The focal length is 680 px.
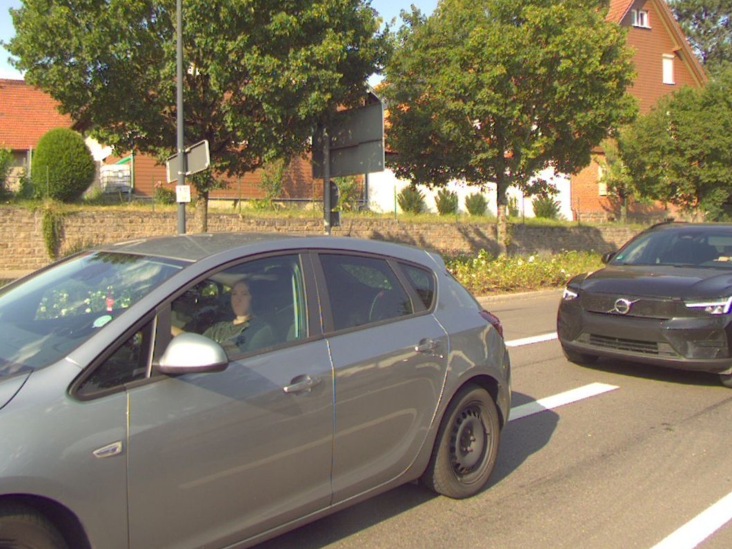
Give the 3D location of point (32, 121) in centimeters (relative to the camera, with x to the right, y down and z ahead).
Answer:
(-1917, -841, 3679)

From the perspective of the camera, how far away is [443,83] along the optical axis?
1712 cm

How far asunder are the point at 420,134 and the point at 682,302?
12.1m

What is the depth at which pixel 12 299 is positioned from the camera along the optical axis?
3.38 m

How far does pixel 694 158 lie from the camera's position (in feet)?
91.1

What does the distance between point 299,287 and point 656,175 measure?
26.0 m

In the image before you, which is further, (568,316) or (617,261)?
(617,261)

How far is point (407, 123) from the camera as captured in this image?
61.8 feet

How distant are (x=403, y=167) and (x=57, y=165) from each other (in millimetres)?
11097

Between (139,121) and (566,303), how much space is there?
8558 mm

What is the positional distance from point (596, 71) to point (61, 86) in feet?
42.9

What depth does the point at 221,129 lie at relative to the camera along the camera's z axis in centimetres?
1378

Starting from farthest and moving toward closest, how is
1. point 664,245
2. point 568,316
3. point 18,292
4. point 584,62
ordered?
point 584,62, point 664,245, point 568,316, point 18,292

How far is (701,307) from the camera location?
23.3 feet

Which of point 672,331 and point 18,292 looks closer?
point 18,292

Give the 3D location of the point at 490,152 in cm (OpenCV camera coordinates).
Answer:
(312, -303, 1799)

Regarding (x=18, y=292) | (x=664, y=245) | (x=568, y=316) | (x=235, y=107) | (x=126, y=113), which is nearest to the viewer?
(x=18, y=292)

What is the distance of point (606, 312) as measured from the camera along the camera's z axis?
7.41 m

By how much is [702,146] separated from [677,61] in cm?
1784

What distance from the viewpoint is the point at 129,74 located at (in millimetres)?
11897

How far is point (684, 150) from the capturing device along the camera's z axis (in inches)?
1008

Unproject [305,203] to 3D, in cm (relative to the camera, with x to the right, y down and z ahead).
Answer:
(-258, -290, 2855)

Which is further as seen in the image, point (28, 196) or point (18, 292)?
point (28, 196)
